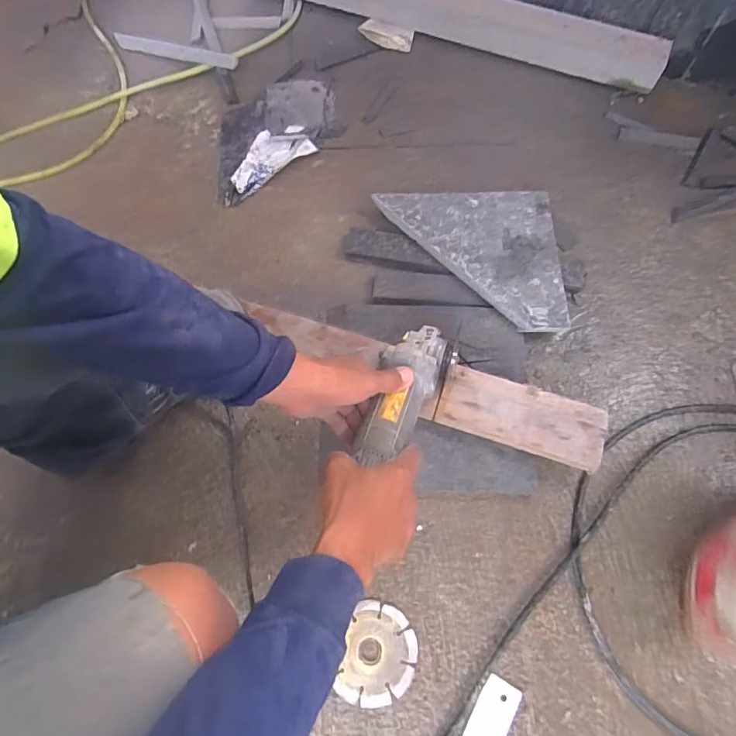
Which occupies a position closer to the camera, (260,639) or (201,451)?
(260,639)

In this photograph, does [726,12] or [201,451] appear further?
[726,12]

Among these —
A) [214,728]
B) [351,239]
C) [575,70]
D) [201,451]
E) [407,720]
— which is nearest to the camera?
[214,728]

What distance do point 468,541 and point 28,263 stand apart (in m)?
0.533

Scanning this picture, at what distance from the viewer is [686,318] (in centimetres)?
71.2

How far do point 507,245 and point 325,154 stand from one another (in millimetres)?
349

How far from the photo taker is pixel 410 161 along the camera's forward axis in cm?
79.9

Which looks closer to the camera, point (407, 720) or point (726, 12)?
point (407, 720)

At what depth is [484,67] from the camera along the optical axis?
86.9 cm

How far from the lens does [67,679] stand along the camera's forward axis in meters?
0.303

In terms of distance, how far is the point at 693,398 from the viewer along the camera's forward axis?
0.670 meters

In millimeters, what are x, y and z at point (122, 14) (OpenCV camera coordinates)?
(-565, -812, 1103)

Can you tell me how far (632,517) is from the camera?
2.026 feet

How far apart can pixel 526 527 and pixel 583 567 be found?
8.0cm

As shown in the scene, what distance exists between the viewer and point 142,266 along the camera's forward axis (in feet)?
1.138

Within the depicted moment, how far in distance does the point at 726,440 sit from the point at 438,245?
1.558 ft

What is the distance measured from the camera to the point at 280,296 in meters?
0.728

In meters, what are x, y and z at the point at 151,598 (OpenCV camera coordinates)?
(-0.156, 0.166, 0.345)

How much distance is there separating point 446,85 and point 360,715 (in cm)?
96.4

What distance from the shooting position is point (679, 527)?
2.002ft

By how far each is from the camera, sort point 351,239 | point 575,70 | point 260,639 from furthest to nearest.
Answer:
point 575,70
point 351,239
point 260,639

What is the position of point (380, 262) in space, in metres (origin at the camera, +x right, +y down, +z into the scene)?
(0.018, -0.161, 0.729)

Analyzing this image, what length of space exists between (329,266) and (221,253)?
178mm
